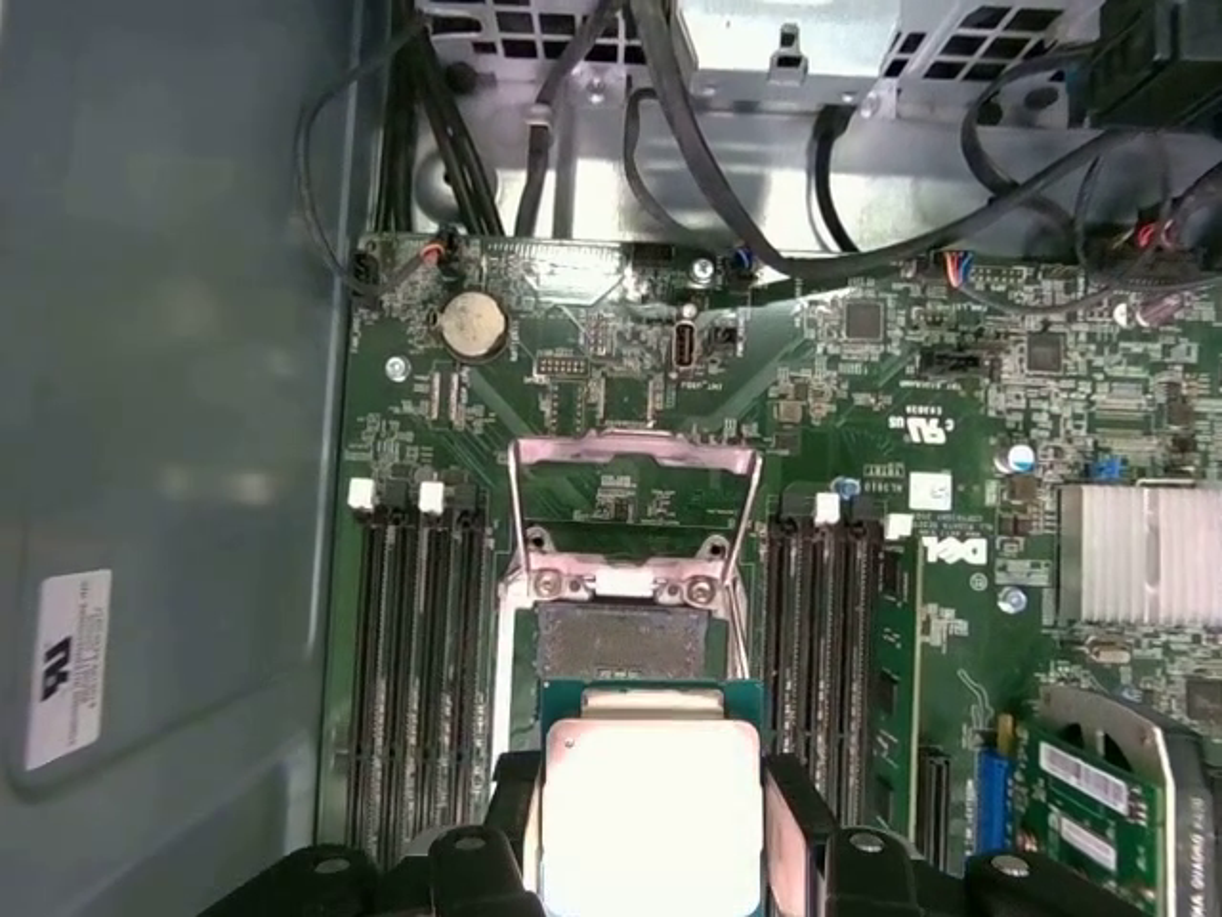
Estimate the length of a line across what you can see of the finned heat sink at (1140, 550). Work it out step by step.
True size: about 4.1 cm
Opposite edges: (1140, 488), (1140, 623)
Apparent size = 623 - 488 = 135 px
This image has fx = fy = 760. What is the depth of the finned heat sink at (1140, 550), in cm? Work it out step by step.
Depth = focal length * true size / apparent size = 760 * 4.1 / 135 = 23.1 cm
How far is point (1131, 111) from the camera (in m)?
0.19
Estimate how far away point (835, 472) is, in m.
0.24
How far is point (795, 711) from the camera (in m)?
0.23
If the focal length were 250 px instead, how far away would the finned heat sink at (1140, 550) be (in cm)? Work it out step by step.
Depth = focal length * true size / apparent size = 250 * 4.1 / 135 = 7.6 cm
